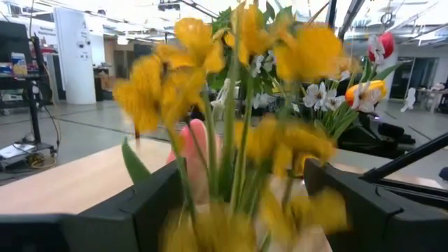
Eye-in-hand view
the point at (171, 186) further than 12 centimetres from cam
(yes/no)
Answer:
no
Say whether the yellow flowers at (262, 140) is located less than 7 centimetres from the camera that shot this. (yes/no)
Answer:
no
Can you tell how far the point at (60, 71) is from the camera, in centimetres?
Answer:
Estimated at 332.6 centimetres.
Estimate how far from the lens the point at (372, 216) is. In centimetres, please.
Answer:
6.4 centimetres from the camera.
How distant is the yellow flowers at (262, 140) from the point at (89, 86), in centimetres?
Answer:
I get 413.9 centimetres.
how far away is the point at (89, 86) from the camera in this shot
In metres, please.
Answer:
About 3.556 metres from the camera.
